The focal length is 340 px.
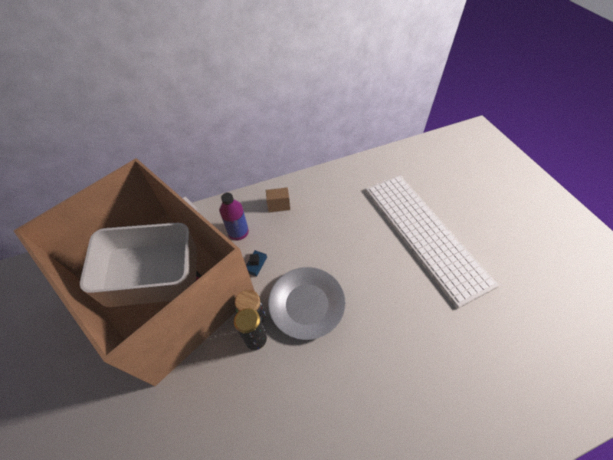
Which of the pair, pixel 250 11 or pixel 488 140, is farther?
pixel 488 140

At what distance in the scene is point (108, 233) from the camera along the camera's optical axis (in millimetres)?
762

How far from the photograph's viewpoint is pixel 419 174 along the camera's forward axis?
43.04 inches

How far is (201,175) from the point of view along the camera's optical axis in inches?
52.61

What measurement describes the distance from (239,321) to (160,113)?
0.760 meters

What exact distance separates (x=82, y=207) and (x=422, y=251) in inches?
34.04

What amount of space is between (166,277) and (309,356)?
0.382 metres

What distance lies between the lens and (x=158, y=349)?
2.207ft

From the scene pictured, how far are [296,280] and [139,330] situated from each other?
15.42 inches

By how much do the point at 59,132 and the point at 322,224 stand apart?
0.834 meters

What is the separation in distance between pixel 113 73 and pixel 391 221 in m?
0.888

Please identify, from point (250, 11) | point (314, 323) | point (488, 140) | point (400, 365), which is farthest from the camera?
point (488, 140)

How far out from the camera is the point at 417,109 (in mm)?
1508

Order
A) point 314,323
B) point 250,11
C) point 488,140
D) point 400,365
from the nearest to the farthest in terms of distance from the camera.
point 400,365 → point 314,323 → point 250,11 → point 488,140

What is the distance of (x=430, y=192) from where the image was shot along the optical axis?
3.444 ft

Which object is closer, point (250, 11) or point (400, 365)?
point (400, 365)

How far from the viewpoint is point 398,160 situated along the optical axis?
3.712 ft

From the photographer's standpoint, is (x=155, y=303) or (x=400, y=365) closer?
(x=400, y=365)

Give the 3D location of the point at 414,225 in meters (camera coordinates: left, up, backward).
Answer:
(-0.307, 0.014, -0.959)

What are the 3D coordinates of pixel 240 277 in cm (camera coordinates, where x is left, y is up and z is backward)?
(14.8, -10.6, -75.9)

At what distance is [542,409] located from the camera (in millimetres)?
704

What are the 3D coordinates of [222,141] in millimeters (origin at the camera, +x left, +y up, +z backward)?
(312, 329, -1250)

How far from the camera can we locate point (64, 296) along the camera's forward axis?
0.640 m
